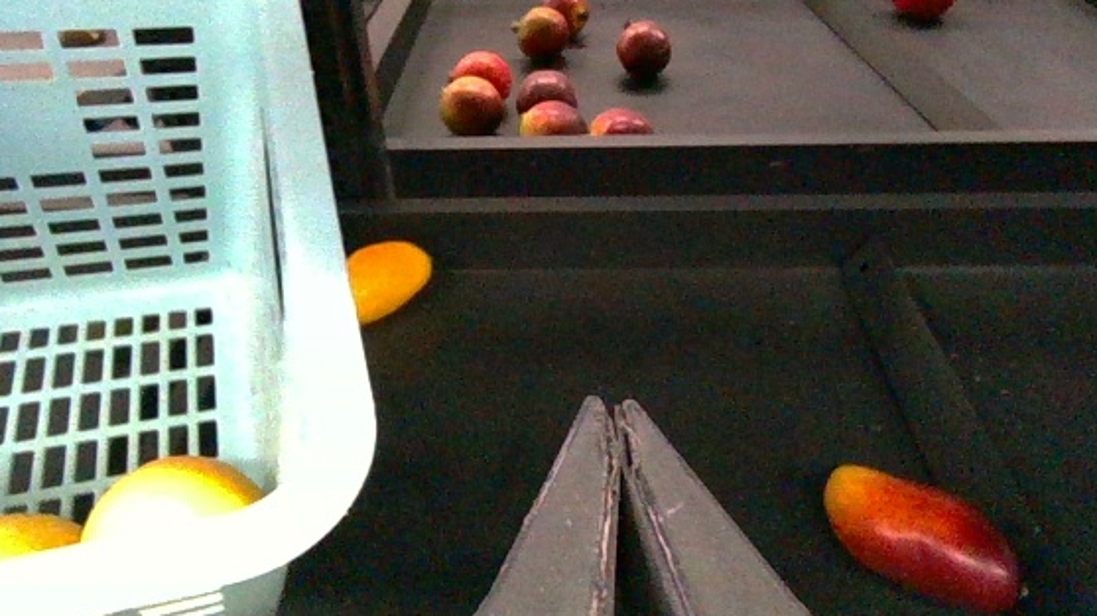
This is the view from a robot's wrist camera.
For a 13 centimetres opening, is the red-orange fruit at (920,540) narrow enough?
yes
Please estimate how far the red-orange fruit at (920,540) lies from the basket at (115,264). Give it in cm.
50.0 centimetres
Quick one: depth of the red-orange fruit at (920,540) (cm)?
48.3 centimetres
